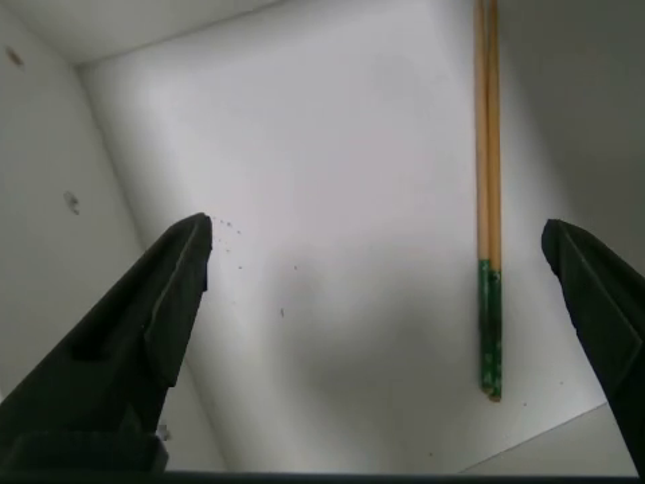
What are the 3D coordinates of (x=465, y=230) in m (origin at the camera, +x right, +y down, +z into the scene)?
(0.080, -0.007, 0.238)

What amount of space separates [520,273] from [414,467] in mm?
121

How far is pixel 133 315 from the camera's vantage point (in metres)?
0.085

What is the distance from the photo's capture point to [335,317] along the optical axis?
0.238 metres

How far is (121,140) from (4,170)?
95 mm

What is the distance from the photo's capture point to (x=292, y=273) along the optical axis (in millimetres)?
240

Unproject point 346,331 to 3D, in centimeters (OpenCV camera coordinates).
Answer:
(1.3, 4.9, 23.7)

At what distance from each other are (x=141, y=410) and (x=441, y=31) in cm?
25.1

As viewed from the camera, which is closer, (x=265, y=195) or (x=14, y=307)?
(x=14, y=307)

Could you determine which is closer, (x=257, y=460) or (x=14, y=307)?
(x=14, y=307)

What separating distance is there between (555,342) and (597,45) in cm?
17.7

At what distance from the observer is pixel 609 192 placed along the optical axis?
0.240 metres

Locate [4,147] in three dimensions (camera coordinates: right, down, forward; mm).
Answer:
(-114, -34, 161)

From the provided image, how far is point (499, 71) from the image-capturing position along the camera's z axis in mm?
247

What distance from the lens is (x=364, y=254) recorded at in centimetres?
23.6

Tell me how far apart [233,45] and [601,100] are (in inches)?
8.55

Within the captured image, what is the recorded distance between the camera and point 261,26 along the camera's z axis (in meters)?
0.250

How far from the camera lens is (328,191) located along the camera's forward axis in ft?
0.787

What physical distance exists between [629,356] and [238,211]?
0.652 ft

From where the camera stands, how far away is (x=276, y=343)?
0.786 feet

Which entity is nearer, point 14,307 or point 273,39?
point 14,307
